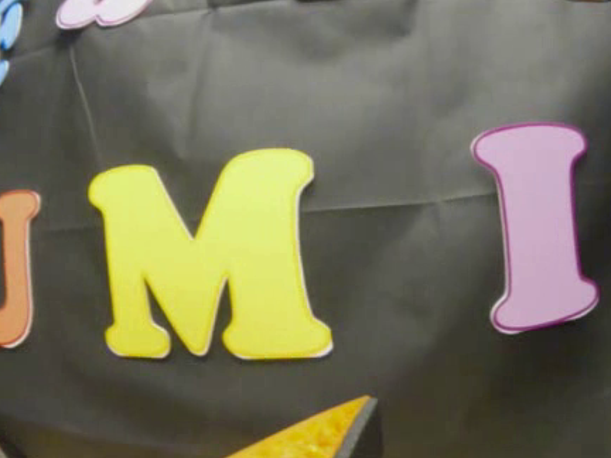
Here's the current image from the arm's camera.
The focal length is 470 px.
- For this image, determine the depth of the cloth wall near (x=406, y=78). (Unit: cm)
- 60.7 centimetres
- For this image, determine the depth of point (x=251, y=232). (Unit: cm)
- 59.6 centimetres
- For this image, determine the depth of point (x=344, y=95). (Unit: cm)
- 61.5 centimetres
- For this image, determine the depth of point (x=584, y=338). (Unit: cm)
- 51.6 centimetres
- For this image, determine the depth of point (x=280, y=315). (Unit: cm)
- 57.8 centimetres
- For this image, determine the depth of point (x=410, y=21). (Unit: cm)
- 62.9 centimetres
